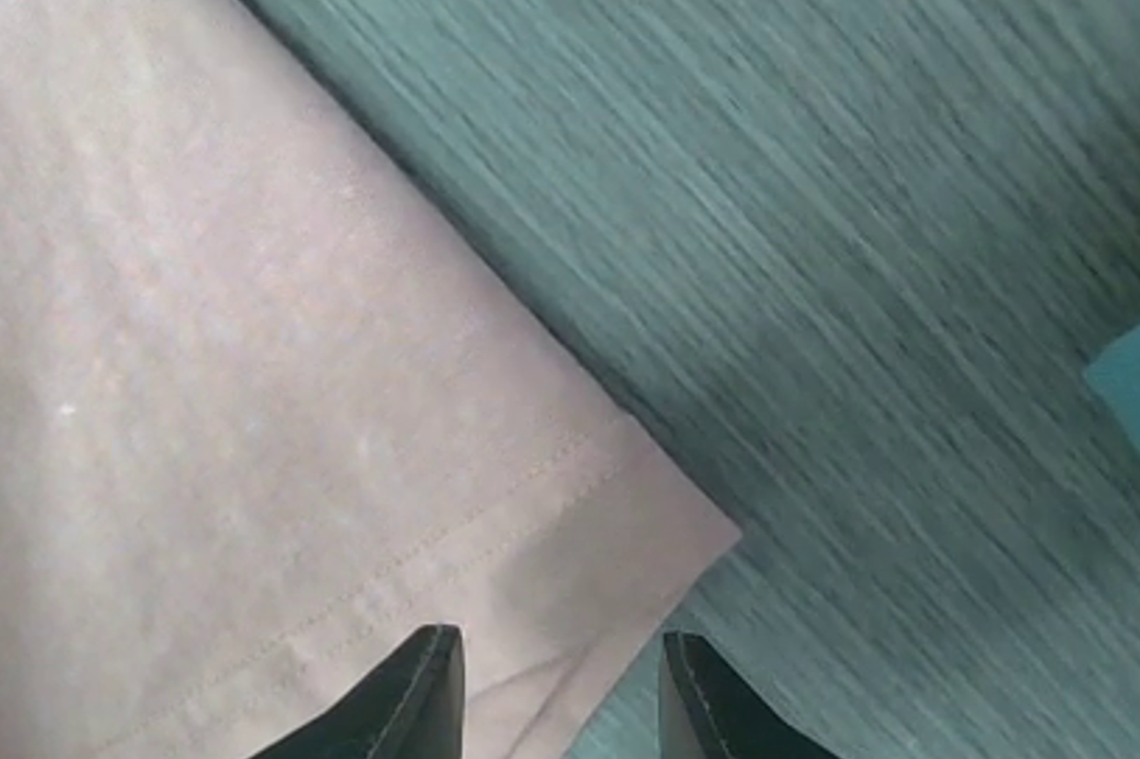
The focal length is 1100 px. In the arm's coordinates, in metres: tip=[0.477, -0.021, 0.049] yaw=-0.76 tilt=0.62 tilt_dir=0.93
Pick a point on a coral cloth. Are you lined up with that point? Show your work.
Coral cloth: pixel (107, 410)
Spot straight below the gripper: (572, 590)
Offset right in the picture ≈ -0.074 m
Offset up in the picture ≈ 0.028 m
Picture right, in the arm's axes = (cos(yaw), sin(yaw)) = (cos(-0.76), sin(-0.76)) = (0.725, -0.689)
Picture up, in the arm's axes = (-sin(yaw), cos(yaw)) = (0.689, 0.725)
Move = offset right × picture right + offset up × picture up = -0.074 × (0.725, -0.689) + 0.028 × (0.689, 0.725) = (-0.034, 0.071) m
Goal = tip + move = (0.477, -0.021) + (-0.034, 0.071) = (0.443, 0.050) m
Length of the move = √((-0.034)² + 0.071²) = 0.079 m
Lined up (within 0.02 m)? 0.079 ≥ 0.02, so no
